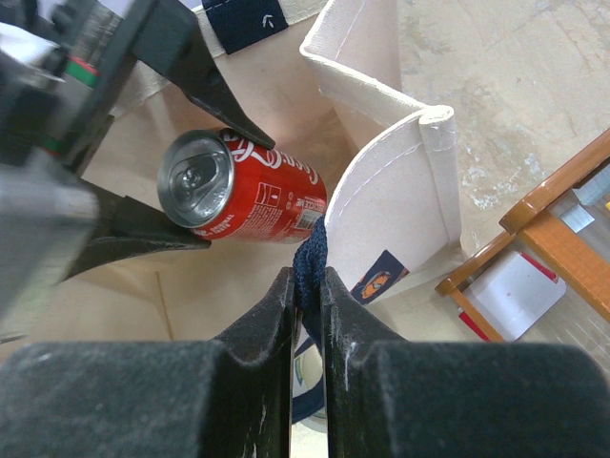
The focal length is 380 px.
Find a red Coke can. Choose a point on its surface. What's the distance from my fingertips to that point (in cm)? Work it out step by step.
Where the fingertips would meet: pixel (308, 273), depth ≈ 15.0 cm
Red Coke can: pixel (223, 185), depth ≈ 19.5 cm
Forward = object depth − fingertip depth = 19.5 − 15.0 = 4.5 cm
Right of the fingertips ≈ -4.4 cm
Down from the fingertips ≈ -4.1 cm
Distance = √(forward² + right² + down²) = √(4.5² + (-4.4)² + (-4.1)²) = 7.5 cm
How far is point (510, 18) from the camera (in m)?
0.410
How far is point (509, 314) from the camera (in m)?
0.328
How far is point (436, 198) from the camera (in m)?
0.201
